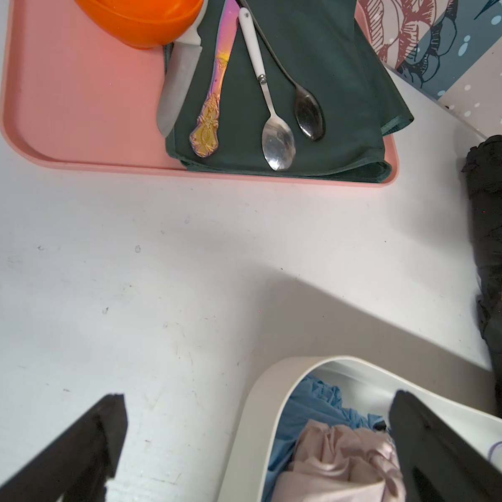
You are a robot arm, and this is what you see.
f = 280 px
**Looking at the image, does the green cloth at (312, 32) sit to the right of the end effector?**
yes

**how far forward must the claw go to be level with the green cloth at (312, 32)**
~13 in

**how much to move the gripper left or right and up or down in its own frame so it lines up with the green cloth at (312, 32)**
right by 2 in, then up by 6 in

